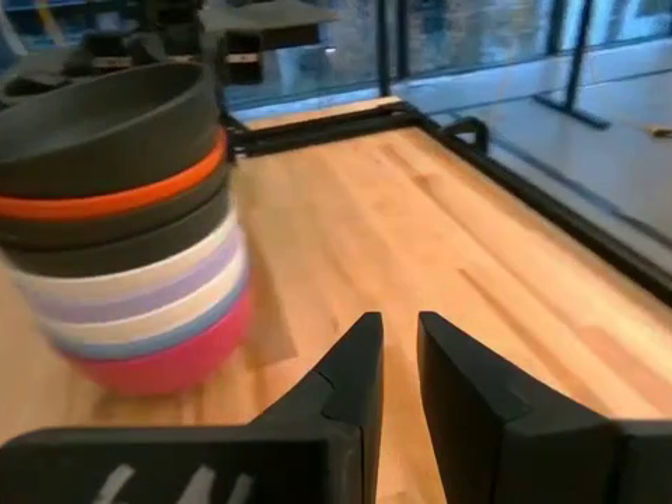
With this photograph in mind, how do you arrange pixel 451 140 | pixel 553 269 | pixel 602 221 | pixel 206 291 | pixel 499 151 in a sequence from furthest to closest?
1. pixel 499 151
2. pixel 602 221
3. pixel 451 140
4. pixel 553 269
5. pixel 206 291

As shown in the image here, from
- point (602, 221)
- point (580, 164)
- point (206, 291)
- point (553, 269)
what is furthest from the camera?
point (580, 164)

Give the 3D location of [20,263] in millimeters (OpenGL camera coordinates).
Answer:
(-174, -7, -259)

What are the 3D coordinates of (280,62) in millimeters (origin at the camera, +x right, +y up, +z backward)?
(-440, 1525, -3678)

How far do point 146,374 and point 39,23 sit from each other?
374.2 centimetres

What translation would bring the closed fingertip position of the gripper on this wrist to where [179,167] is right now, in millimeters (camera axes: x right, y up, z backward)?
(-101, 65, -144)

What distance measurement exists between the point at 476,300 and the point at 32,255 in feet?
1.127

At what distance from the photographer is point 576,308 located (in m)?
0.397

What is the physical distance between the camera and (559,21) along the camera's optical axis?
4.076 metres

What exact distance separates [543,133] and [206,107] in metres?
3.208

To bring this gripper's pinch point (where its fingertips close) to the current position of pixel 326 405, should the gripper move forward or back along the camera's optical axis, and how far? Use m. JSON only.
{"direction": "back", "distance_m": 0.046}

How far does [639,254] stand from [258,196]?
0.466 m

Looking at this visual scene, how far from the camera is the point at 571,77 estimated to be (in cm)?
324.3

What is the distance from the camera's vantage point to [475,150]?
2.204ft

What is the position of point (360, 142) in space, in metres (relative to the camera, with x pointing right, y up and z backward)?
(0.043, 0.188, -0.777)

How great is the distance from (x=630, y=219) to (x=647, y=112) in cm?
160.8

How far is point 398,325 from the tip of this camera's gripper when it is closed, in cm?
30.2

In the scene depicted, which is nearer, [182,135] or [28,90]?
[182,135]

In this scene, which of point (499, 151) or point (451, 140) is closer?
point (451, 140)

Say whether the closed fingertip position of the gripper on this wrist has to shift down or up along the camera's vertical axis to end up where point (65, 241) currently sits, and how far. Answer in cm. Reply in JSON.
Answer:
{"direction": "up", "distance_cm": 2.4}

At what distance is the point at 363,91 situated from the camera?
3944mm

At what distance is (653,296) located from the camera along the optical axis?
400 mm

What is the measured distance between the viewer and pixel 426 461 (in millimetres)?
297

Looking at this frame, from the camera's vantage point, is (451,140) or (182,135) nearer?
(182,135)

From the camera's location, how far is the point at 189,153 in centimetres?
25.5

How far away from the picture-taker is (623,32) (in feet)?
14.770

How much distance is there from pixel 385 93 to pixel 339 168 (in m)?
2.456
